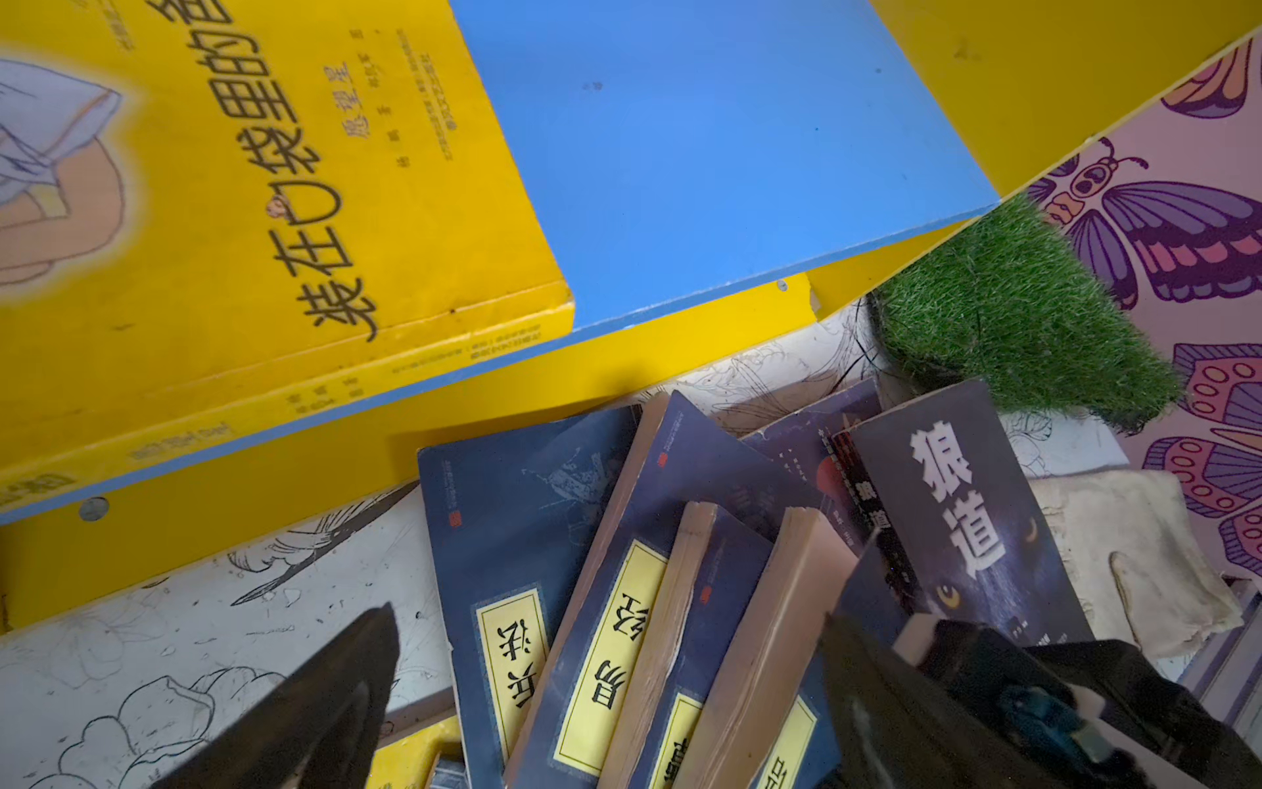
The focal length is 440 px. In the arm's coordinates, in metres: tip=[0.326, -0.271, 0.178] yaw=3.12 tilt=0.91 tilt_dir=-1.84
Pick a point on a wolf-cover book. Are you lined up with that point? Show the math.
Wolf-cover book: at (957, 504)
Going straight down, the gripper lands at: (525, 609)
Error right in the image ≈ 0.291 m
Error up in the image ≈ 0.058 m
Image right, in the arm's axes = (cos(yaw), sin(yaw)) = (cos(3.12), sin(3.12)) = (-1.000, 0.022)
Image up, in the arm's axes = (-sin(yaw), cos(yaw)) = (-0.022, -1.000)
Move = error right × image right + error up × image up = 0.291 × (-1.000, 0.022) + 0.058 × (-0.022, -1.000) = (-0.292, -0.052) m
Target = tip + move = (0.326, -0.271) + (-0.292, -0.052) = (0.034, -0.323) m
Distance to move = √((-0.292)² + (-0.052)²) = 0.297 m
Lined up (within 0.02 m)? 0.297 ≥ 0.02, so no
